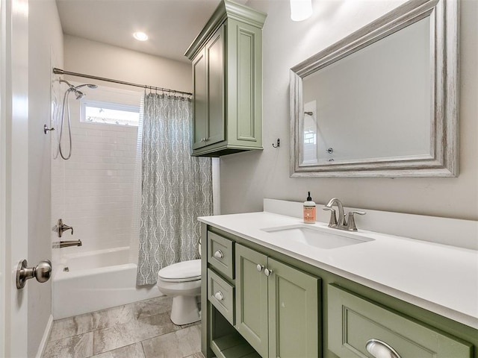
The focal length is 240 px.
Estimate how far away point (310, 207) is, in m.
1.390
